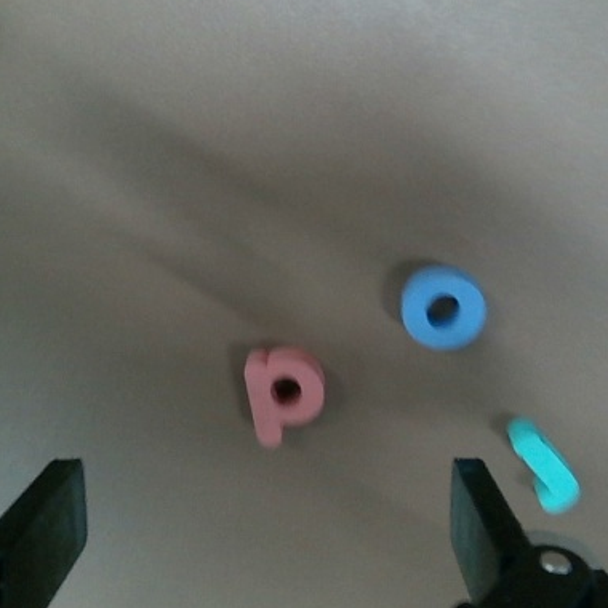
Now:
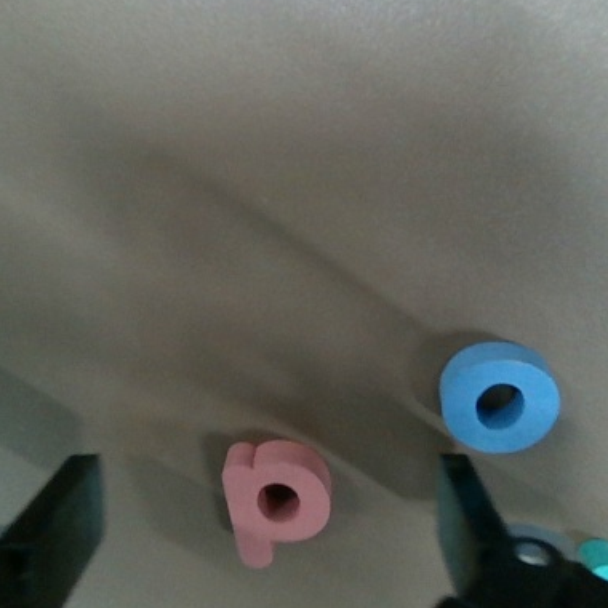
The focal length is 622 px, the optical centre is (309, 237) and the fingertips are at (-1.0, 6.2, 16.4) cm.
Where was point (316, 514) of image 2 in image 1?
[313, 401]
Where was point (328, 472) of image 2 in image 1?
[322, 369]
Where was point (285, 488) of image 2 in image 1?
[291, 381]
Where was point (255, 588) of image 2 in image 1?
[269, 458]
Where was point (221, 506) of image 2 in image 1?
[242, 401]
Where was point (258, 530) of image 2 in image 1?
[271, 416]
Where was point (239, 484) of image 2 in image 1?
[256, 379]
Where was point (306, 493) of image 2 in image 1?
[306, 385]
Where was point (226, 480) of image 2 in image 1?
[247, 377]
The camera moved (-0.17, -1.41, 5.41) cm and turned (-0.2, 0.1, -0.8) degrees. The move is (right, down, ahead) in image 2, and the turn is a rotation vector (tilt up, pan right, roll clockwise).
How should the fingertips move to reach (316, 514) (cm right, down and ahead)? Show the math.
Same point in image 1: (313, 401)
Lens distortion: small
Without the rotation = (313, 401) rotated by (0.2, -0.1, 0.8) degrees = (310, 399)
Parallax in y = 399 - 514 = -115 px
Pixels from centre = 399 - 237 = 162 px
Depth = (focal length × move down - pixels from centre × move ahead) / parallax = (622 × (-1.41) - 162 × 5.41) / (-115) = (-877.02 - 876.42) / (-115) = -1753.44 / (-115) = 15.2 cm
Right of the camera = (x - centre x) × depth / focal length = (316 - 309) × 15.2 / 622 = 0.2 cm
Down from the camera = (y - centre y) × depth / focal length = (514 - 237) × 15.2 / 622 = 6.8 cm
From the fingertips = (right, down, depth) - fingertips = (0.2, 6.8, 15.2) - (-1.0, 6.2, 16.4) = (1.2, 0.6, -1.2) cm
Would the fingertips close on that exact spot? yes
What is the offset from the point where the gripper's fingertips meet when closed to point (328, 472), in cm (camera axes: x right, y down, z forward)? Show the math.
Same point in image 1: (322, 369)
Lens distortion: small
Without the rotation = (322, 369) rotated by (0.2, -0.1, 0.8) degrees = (319, 367)
Parallax in y = 367 - 472 = -105 px
Pixels from centre = 367 - 237 = 130 px
Depth = (focal length × move down - pixels from centre × move ahead) / parallax = (622 × (-1.41) - 130 × 5.41) / (-105) = (-877.02 - 703.3) / (-105) = -1580.32 / (-105) = 15.1 cm
Right of the camera = (x - centre x) × depth / focal length = (328 - 309) × 15.1 / 622 = 0.5 cm
Down from the camera = (y - centre y) × depth / focal length = (472 - 237) × 15.1 / 622 = 5.7 cm
From the fingertips = (right, down, depth) - fingertips = (0.5, 5.7, 15.1) - (-1.0, 6.2, 16.4) = (1.5, -0.5, -1.3) cm
Would the fingertips close on that exact spot? yes
